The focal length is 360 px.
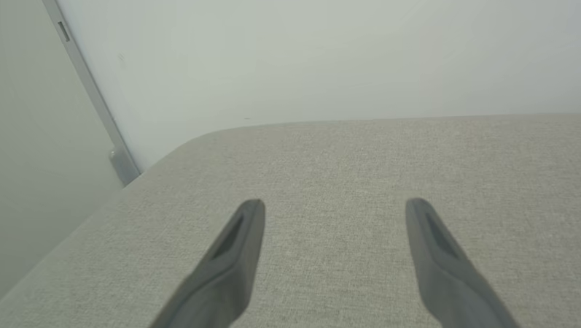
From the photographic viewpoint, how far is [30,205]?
74.5 centimetres

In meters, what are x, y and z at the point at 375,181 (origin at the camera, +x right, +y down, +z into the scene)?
(0.081, 0.016, 0.329)

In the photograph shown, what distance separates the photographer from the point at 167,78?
0.80 metres

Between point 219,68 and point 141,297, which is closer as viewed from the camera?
point 141,297

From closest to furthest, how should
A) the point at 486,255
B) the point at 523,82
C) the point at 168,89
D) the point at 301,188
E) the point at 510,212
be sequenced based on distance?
1. the point at 486,255
2. the point at 510,212
3. the point at 301,188
4. the point at 523,82
5. the point at 168,89

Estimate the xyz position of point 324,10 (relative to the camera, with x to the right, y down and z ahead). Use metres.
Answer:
(0.059, -0.258, 0.609)

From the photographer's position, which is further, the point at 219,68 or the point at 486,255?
the point at 219,68

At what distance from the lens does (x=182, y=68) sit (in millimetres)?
773

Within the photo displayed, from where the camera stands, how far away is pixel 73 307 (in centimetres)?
29.1

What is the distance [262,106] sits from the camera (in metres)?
0.75

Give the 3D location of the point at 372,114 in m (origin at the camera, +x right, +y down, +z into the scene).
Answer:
(0.157, -0.096, 0.670)

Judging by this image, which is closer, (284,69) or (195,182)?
(195,182)

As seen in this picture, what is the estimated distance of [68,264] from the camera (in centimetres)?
34.8

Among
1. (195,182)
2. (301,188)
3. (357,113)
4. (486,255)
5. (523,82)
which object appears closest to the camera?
(486,255)

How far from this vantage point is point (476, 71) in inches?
22.28

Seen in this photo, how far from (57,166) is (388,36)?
708mm

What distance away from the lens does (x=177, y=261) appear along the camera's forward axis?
299mm

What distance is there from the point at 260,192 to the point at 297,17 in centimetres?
39.5

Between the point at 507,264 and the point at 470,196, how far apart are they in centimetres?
7.7

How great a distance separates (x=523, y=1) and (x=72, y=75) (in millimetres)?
874

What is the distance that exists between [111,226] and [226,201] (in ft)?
0.41

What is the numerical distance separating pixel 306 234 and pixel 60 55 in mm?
754

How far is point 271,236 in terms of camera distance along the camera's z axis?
0.965 feet
